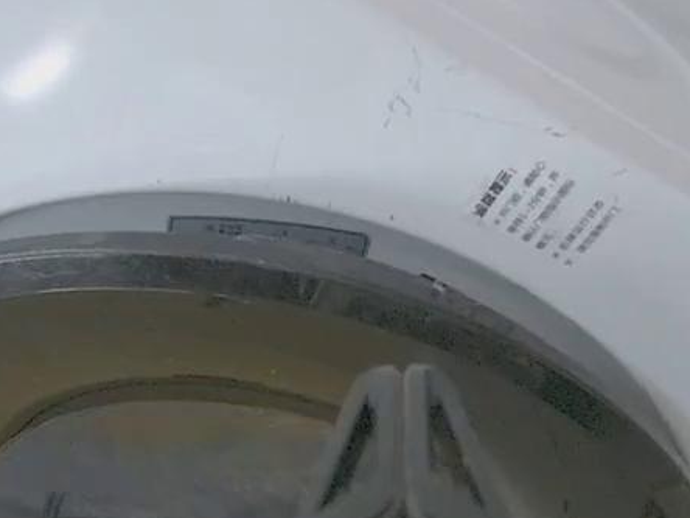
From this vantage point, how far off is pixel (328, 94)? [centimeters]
26.1

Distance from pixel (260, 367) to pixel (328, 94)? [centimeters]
10.9

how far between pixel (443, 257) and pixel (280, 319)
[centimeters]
6.4

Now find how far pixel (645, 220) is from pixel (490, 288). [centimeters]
6.0

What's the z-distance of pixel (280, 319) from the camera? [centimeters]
26.8

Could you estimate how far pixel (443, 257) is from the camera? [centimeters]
28.3

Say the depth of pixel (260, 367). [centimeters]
30.2

